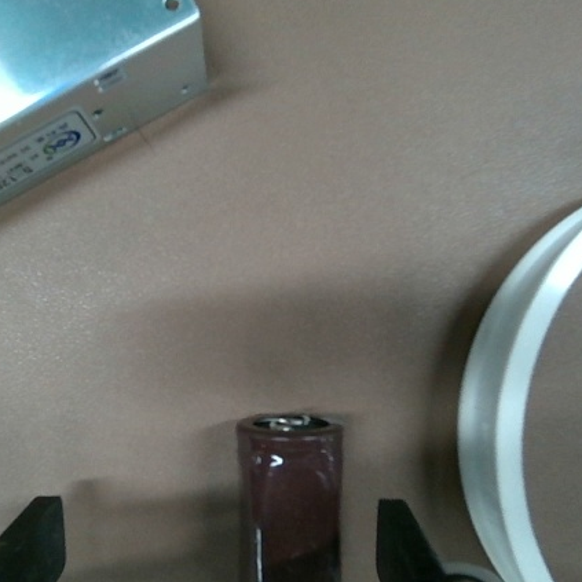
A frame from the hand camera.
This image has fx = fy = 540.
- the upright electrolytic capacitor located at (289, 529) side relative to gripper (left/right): right
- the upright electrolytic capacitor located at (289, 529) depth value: 0.139 metres
